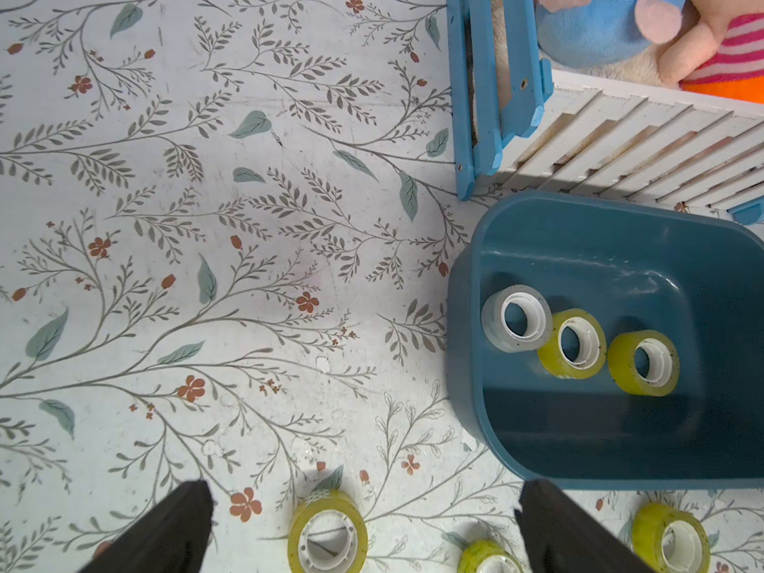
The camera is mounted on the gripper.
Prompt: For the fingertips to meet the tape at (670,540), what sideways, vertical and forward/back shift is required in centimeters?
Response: 22.4 cm to the right, 17.9 cm down and 9.4 cm forward

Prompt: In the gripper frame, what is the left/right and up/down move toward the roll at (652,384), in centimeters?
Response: 21.5 cm to the right and 8.4 cm down

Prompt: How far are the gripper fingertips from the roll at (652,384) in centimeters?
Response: 27.4 cm

